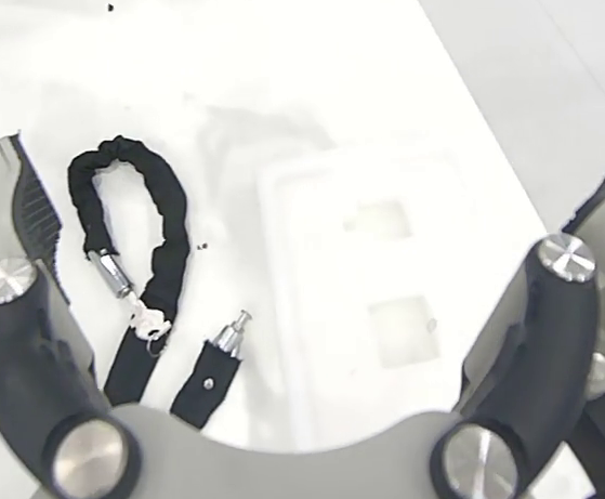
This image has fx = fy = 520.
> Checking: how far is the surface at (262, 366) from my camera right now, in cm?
46.1 cm
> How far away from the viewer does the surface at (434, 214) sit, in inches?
18.4 in
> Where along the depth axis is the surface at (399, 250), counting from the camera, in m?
0.457 m
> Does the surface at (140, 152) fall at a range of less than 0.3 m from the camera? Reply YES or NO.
NO
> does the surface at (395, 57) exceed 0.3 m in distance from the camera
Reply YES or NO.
YES
